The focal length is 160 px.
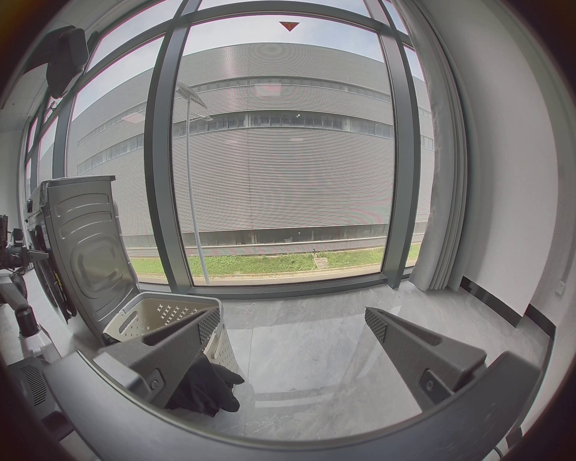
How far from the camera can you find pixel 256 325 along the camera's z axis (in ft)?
2.434

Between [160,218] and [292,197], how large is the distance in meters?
0.737

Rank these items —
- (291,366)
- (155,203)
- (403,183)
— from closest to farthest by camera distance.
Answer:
(291,366)
(155,203)
(403,183)

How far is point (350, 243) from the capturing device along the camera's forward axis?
3.302 feet

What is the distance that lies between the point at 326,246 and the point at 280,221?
1.126ft

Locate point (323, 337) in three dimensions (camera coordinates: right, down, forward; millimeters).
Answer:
(173, 523, 660)

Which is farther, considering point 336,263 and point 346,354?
point 336,263

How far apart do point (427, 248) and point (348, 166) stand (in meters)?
0.758

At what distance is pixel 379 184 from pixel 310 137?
0.527 metres

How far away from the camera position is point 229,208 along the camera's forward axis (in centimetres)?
85.6

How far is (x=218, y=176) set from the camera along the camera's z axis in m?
0.797

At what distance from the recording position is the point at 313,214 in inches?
36.27

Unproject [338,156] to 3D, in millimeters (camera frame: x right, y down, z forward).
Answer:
(292, -432, 833)

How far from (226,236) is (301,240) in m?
0.461

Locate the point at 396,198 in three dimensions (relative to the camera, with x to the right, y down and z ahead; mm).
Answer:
(724, -213, 910)

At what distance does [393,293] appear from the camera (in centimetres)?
91.2

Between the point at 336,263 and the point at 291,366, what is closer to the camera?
the point at 291,366

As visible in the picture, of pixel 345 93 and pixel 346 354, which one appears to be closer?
pixel 346 354

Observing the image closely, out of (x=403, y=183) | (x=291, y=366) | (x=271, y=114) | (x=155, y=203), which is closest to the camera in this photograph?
(x=291, y=366)

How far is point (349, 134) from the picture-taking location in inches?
31.41

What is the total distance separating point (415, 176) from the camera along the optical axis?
2.422 ft

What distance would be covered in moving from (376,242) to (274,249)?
73.0 cm

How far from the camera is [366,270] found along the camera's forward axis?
1088 mm
